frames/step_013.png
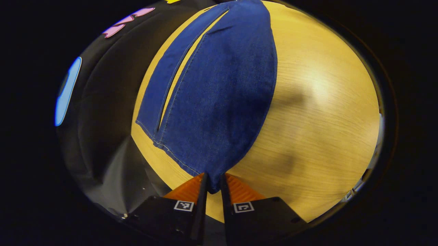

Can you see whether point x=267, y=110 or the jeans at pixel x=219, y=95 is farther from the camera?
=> the jeans at pixel x=219, y=95
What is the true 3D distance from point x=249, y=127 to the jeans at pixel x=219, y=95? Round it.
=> 7 centimetres
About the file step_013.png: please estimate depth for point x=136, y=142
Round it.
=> 37 centimetres
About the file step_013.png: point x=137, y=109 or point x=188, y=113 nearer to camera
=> point x=188, y=113
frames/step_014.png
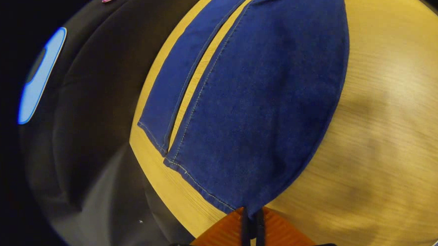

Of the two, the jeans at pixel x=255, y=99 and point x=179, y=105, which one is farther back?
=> point x=179, y=105
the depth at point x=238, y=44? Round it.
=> 19 centimetres
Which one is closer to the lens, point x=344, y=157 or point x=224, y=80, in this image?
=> point x=344, y=157
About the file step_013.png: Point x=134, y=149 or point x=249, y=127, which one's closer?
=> point x=249, y=127
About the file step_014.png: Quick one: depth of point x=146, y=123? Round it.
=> 39 centimetres
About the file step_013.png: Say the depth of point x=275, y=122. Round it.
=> 11 centimetres
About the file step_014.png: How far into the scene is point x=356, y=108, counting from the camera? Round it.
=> 8 centimetres
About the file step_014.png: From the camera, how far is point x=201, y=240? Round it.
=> 7 centimetres
